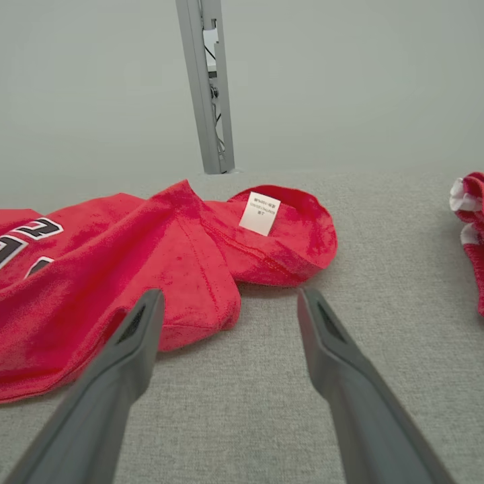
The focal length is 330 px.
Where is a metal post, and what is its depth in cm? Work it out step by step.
Position in the image: (204, 88)
Opposite edges: (190, 88), (227, 83)
Size in the image = √((227 - 190)² + (88 - 83)²) = 37 px
Physical size ≈ 7.0 cm
Depth = focal length × physical size / size in the image = 330 × 7.0 / 37 = 62.4 cm
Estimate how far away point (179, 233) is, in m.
0.235
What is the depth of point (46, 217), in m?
0.258
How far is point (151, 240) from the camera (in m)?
0.229
